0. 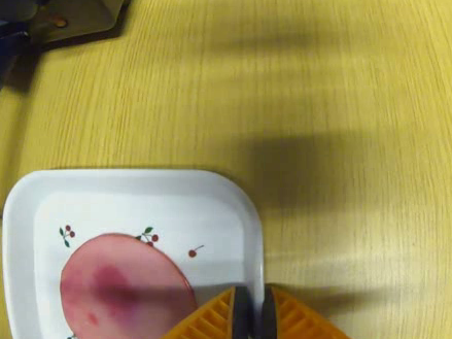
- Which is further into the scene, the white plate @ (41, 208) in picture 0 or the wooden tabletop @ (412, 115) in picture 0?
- the white plate
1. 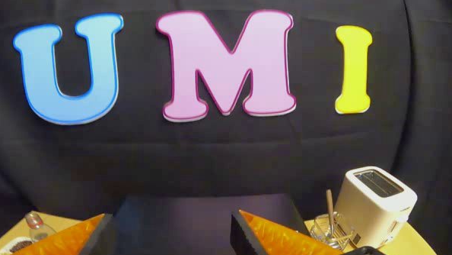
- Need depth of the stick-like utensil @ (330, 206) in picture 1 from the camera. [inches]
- 20.6 inches
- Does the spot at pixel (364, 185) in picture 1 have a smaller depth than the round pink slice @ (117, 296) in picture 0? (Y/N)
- N
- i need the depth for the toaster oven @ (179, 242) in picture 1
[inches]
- 13.5 inches
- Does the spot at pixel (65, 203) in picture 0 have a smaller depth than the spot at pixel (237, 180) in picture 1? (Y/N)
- Y
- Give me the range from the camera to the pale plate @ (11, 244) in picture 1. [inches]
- 16.0 inches
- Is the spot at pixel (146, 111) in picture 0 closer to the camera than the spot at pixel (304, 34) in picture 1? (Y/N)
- Y
